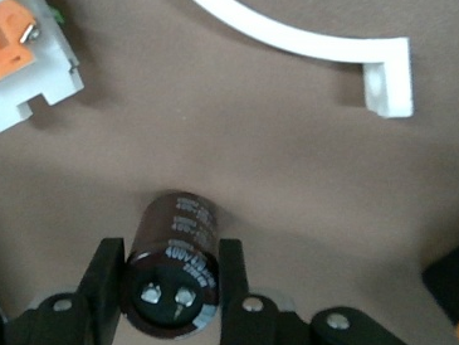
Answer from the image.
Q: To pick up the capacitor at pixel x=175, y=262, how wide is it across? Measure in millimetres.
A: ~28 millimetres
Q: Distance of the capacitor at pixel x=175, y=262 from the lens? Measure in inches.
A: ~5.6 inches
